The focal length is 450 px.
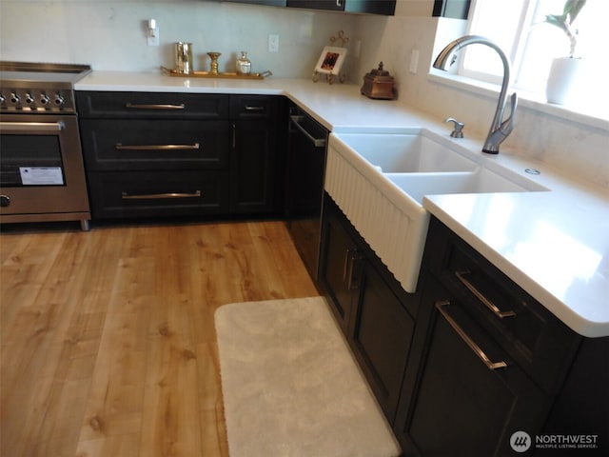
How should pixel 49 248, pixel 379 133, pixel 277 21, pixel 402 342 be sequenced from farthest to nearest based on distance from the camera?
pixel 277 21, pixel 49 248, pixel 379 133, pixel 402 342

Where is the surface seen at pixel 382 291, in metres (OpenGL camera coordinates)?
(0.26, -0.21, -1.49)

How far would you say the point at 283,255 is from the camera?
265 cm

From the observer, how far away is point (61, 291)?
218cm

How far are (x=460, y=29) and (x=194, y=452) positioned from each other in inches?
87.4

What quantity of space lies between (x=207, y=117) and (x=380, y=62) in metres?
1.13

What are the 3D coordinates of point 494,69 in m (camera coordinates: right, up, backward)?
(0.89, 0.75, -2.12)

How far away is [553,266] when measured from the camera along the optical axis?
34.2 inches

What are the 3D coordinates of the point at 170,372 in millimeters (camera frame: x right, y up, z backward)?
(-517, -557, -1739)

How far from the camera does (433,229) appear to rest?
114 cm

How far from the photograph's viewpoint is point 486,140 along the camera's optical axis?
1647mm

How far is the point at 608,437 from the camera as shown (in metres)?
0.75

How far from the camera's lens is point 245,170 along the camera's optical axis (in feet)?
9.40

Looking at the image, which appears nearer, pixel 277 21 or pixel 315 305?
pixel 315 305

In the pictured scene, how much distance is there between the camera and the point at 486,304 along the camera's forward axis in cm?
95

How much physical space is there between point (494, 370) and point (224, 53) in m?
2.77

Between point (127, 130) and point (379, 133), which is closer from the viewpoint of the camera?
point (379, 133)

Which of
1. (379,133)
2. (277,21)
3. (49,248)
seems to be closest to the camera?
(379,133)

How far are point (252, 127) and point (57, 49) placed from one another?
1328 mm

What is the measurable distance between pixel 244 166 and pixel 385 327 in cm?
168

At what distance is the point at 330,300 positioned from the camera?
209 centimetres

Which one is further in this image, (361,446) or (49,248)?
(49,248)

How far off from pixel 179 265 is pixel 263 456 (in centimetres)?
129
